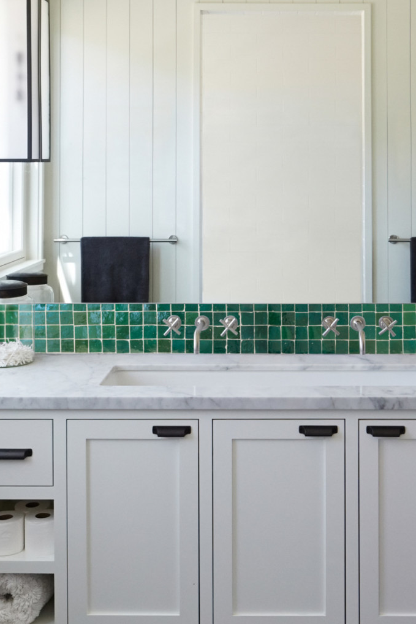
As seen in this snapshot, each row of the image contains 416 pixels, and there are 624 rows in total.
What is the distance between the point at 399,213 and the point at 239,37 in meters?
0.73

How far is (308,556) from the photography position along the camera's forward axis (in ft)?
7.94

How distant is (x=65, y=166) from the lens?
260 centimetres

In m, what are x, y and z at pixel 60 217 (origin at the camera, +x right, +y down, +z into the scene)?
(-0.46, -0.30, 2.64)

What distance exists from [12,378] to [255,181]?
3.08ft

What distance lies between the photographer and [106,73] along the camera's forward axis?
2556mm

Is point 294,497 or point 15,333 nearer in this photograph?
point 294,497

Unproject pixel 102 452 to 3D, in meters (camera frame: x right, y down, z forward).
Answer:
(-0.29, 0.39, 2.44)

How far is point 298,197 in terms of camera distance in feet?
8.35

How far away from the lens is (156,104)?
2554 mm

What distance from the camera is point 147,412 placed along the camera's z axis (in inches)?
94.8

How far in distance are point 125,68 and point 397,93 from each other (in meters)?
0.84

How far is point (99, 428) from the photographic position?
7.97ft

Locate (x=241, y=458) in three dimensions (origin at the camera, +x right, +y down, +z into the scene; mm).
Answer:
(95, 402, 2400)

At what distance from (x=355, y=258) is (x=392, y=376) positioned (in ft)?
1.27

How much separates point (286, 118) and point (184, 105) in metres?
0.32

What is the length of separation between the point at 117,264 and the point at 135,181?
0.27 meters

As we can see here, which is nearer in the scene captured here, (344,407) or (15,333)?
(344,407)

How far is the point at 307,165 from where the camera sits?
99.8 inches

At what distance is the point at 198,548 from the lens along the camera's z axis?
2.44 meters

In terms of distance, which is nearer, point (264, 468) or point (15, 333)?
point (264, 468)
